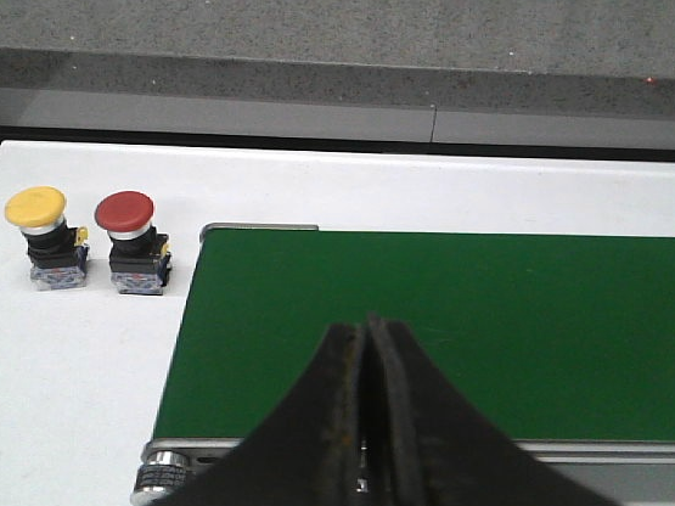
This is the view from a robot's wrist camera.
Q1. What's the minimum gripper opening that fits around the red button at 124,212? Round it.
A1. 0.04 meters.

